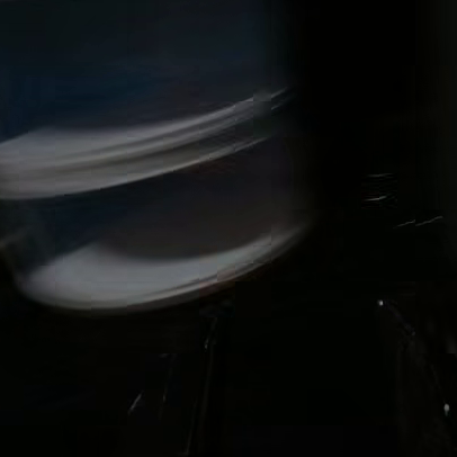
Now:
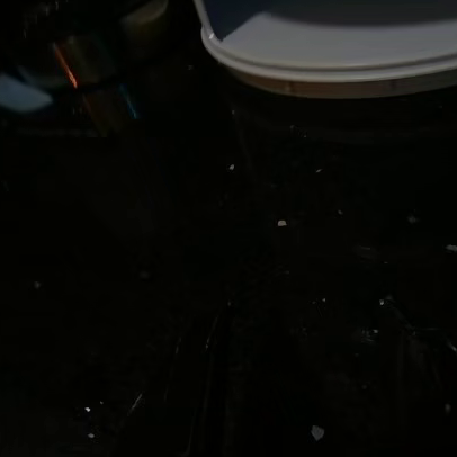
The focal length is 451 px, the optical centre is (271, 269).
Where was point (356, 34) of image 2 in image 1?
[147, 269]
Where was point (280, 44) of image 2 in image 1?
[101, 274]
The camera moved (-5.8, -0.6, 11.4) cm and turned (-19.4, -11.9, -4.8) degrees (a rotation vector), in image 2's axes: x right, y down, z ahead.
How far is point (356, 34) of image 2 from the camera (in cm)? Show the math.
In image 1: (147, 269)
Lens distortion: small
Corrected for the turn = (147, 269) rotated by (19.4, 11.9, 4.8) degrees = (247, 106)
Parallax in x = 247 - 356 = -109 px
Pixels from centre = 247 - 271 = -24 px
Depth = (focal length * move right - pixels from centre * move ahead) / parallax = (451 * (-5.8) - (-24) * 11.4) / (-109) = (-2615.8 - (-273.6)) / (-109) = -2342.2 / (-109) = 21.5 cm
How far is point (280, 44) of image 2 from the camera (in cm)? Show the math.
In image 1: (101, 274)
Lens distortion: small
Corrected for the turn = (101, 274) rotated by (19.4, 11.9, 4.8) degrees = (202, 109)
Parallax in x = 202 - 280 = -78 px
Pixels from centre = 202 - 271 = -69 px
Depth = (focal length * move right - pixels from centre * move ahead) / parallax = (451 * (-5.8) - (-69) * 11.4) / (-78) = (-2615.8 - (-786.6)) / (-78) = -1829.2 / (-78) = 23.5 cm
